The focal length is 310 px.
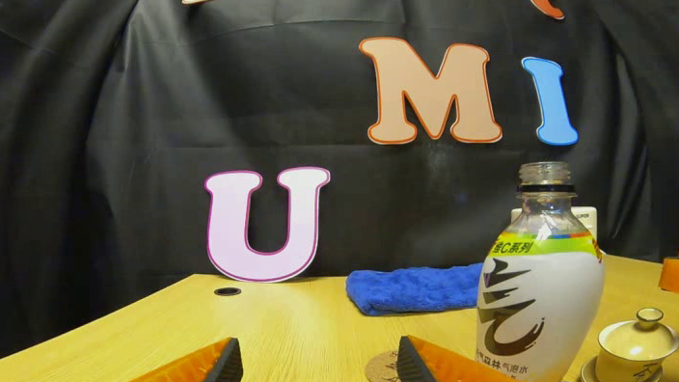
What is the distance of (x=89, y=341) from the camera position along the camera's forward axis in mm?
275

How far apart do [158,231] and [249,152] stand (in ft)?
1.071

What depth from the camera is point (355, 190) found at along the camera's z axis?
27.72 inches

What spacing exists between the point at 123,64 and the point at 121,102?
145 millimetres

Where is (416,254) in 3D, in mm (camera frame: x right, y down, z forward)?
(184, 168, 704)

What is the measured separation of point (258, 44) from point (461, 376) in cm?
81.4

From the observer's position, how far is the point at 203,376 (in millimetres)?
94

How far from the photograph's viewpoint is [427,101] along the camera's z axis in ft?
2.290

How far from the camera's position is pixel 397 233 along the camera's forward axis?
2.304ft

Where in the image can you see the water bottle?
(539,289)

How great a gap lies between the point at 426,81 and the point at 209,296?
0.743 metres

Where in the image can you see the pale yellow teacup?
(633,350)

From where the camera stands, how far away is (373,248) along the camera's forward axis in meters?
0.698

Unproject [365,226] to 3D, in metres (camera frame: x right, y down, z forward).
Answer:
(0.059, 0.091, 0.699)

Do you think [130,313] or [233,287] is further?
[233,287]

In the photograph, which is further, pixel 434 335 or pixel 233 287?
pixel 233 287

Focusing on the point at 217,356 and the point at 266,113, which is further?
the point at 266,113

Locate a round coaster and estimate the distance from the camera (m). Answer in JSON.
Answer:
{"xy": [385, 371], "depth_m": 0.280}

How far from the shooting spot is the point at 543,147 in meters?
0.698

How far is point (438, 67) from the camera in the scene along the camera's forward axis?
693 mm
